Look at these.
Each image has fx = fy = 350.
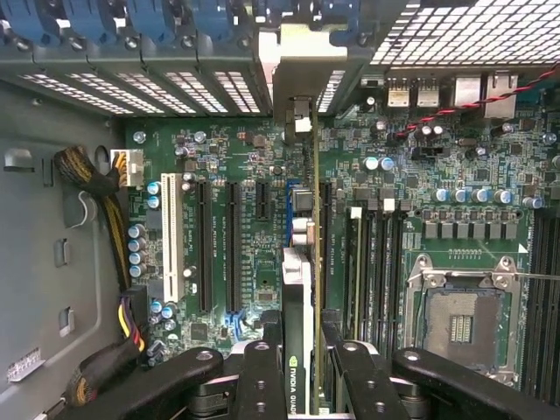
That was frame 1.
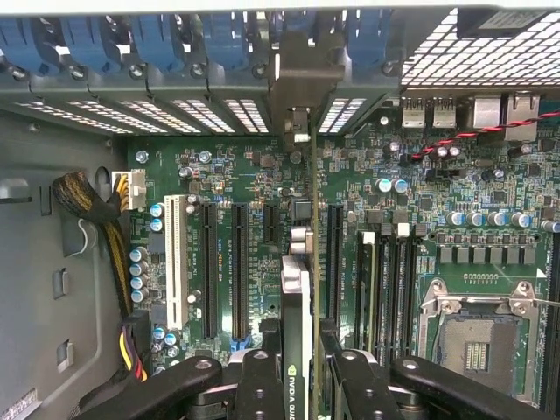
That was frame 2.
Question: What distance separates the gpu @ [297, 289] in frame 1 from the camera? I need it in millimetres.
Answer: approx. 131 millimetres

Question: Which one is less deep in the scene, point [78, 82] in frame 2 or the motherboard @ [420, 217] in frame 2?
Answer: point [78, 82] in frame 2

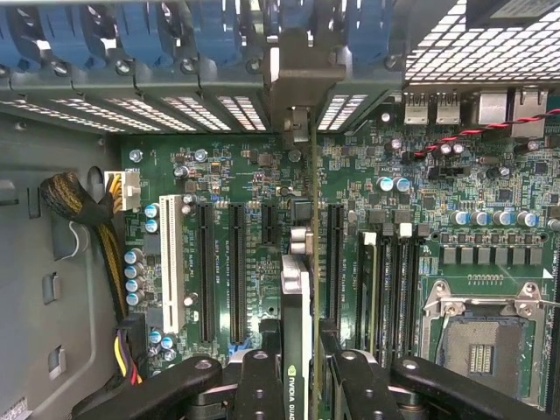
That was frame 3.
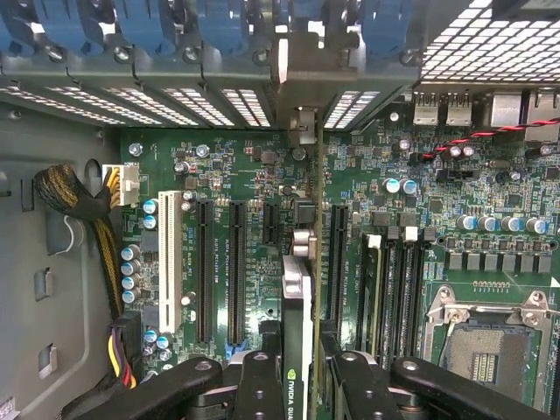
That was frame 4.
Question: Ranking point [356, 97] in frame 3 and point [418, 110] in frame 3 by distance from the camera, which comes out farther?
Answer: point [418, 110] in frame 3

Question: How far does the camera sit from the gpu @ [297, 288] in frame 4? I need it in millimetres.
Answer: approx. 138 millimetres

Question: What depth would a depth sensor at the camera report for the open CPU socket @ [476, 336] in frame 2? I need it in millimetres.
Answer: approx. 224 millimetres

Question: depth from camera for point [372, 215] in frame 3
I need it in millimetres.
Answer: approx. 214 millimetres

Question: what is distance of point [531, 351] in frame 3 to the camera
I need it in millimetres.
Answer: approx. 219 millimetres

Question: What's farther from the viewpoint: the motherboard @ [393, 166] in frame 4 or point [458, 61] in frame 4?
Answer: the motherboard @ [393, 166] in frame 4

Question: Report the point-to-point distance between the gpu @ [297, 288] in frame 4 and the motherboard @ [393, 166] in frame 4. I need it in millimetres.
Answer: approx. 109 millimetres

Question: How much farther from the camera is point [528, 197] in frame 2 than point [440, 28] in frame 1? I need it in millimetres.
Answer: 75 millimetres

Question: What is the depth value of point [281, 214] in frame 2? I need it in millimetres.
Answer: approx. 225 millimetres

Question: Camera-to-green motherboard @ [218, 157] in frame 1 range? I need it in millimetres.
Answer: approx. 235 millimetres

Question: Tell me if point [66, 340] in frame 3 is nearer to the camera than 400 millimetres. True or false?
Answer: true

